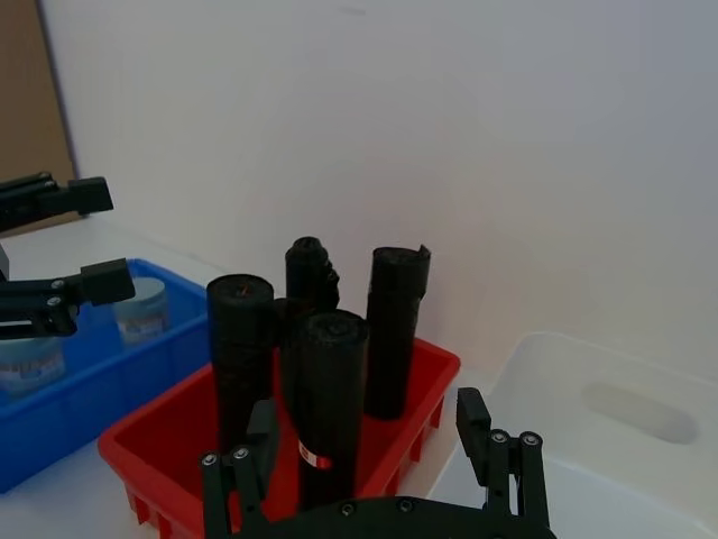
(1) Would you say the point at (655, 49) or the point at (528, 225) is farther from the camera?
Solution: the point at (528, 225)
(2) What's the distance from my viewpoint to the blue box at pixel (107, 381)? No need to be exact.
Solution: roughly 36 centimeters
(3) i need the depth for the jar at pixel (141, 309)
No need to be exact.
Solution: roughly 43 centimeters
